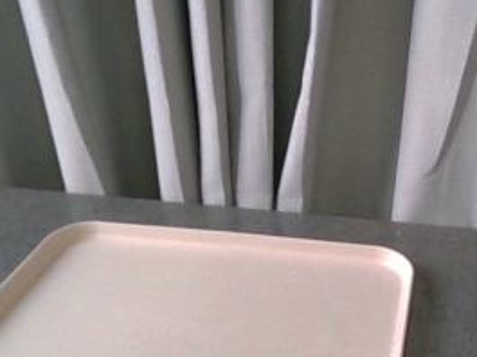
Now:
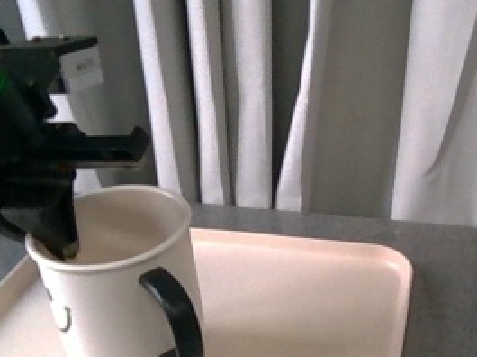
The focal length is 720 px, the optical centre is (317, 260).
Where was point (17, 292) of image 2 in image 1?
[18, 294]
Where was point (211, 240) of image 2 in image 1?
[212, 241]
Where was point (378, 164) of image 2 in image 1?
[379, 166]
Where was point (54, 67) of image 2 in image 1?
moved
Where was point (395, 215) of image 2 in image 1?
[396, 217]
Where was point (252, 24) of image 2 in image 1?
[254, 26]
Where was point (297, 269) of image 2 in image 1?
[299, 270]
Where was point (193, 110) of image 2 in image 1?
[194, 112]
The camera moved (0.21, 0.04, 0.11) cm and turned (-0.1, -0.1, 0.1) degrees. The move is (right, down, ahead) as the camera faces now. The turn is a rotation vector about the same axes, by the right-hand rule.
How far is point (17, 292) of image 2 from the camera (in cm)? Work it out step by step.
Match in image 1: (18, 294)
Lens distortion: small
With the camera's turn undone = (18, 294) rotated by (0.1, 0.1, -0.1) degrees = (20, 293)
Disparity in x = 20 - 17 = 3 px, too small to triangulate
Depth ≈ 54.8 cm
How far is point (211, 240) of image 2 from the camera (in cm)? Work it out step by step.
Match in image 1: (212, 241)
Lens distortion: small
With the camera's turn undone = (212, 241) rotated by (0.1, 0.1, -0.1) degrees = (213, 240)
Disparity in x = 213 - 211 = 2 px, too small to triangulate
Depth ≈ 60.6 cm
